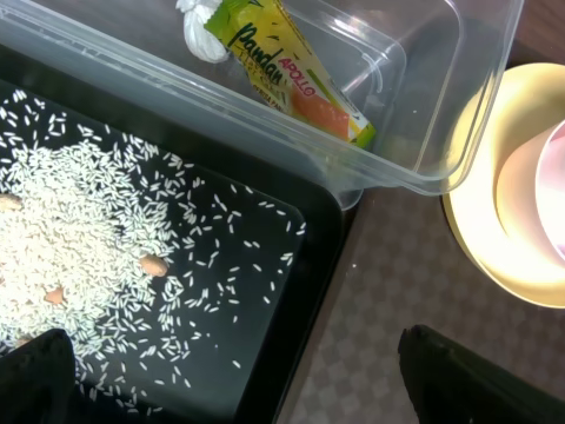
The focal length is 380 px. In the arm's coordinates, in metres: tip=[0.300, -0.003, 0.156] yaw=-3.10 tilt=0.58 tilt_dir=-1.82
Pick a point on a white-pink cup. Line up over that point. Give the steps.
White-pink cup: pixel (552, 186)
Spot straight below the gripper: (186, 284)
Error right in the image ≈ 0.262 m
Error up in the image ≈ 0.071 m
Image right, in the arm's axes = (cos(yaw), sin(yaw)) = (cos(-3.10), sin(-3.10)) = (-0.999, -0.042)
Image up, in the arm's axes = (-sin(yaw), cos(yaw)) = (0.042, -0.999)
Move = error right × image right + error up × image up = 0.262 × (-0.999, -0.042) + 0.071 × (0.042, -0.999) = (-0.259, -0.082) m
New position = tip + move = (0.300, -0.003) + (-0.259, -0.082) = (0.041, -0.085) m
Length of the move = √((-0.259)² + (-0.082)²) = 0.272 m
Already lined up (within 0.02 m)? 0.272 ≥ 0.02, so no
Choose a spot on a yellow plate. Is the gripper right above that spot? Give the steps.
Yellow plate: pixel (546, 90)
Spot straight below the gripper: (186, 284)
Error right in the image ≈ 0.288 m
Error up in the image ≈ 0.154 m
Image right, in the arm's axes = (cos(yaw), sin(yaw)) = (cos(-3.10), sin(-3.10)) = (-0.999, -0.042)
Image up, in the arm's axes = (-sin(yaw), cos(yaw)) = (0.042, -0.999)
Move = error right × image right + error up × image up = 0.288 × (-0.999, -0.042) + 0.154 × (0.042, -0.999) = (-0.281, -0.166) m
New position = tip + move = (0.300, -0.003) + (-0.281, -0.166) = (0.019, -0.169) m
Length of the move = √((-0.281)² + (-0.166)²) = 0.326 m
Lined up (within 0.02 m)? 0.326 ≥ 0.02, so no
